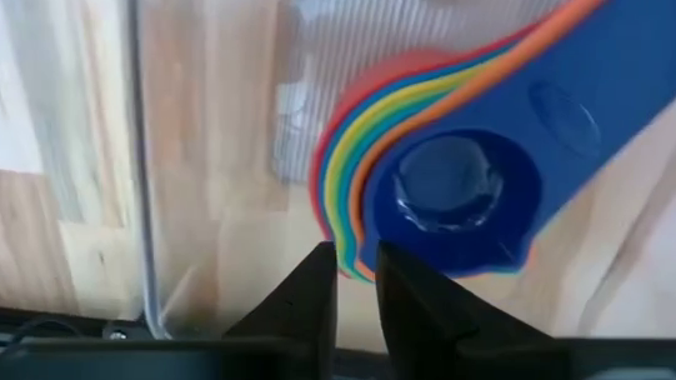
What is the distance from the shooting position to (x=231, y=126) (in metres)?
0.197

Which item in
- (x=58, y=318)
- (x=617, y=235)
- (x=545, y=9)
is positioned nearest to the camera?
(x=545, y=9)

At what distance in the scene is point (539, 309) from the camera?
25.0 centimetres

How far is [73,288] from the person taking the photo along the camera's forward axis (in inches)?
9.93

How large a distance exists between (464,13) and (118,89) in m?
0.162

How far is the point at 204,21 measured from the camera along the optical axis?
0.571 ft

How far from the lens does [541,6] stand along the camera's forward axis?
169 millimetres

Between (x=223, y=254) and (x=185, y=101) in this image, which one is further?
(x=223, y=254)

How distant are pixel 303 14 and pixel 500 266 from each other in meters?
0.127

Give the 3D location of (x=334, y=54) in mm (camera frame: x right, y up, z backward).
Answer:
(-2, 60, -180)

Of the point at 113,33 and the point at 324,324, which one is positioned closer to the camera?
the point at 324,324

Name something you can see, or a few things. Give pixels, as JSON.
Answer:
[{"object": "dark blue cup", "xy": [450, 196]}, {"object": "top blue cup", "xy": [369, 228]}]

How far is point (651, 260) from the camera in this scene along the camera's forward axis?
9.15 inches

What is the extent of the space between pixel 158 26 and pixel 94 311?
0.645 feet

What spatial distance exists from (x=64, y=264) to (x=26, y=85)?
0.113 meters

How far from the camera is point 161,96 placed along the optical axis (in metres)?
0.191

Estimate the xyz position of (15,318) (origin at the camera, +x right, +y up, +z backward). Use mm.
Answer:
(-218, -87, -260)

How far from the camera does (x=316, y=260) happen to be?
0.091 metres
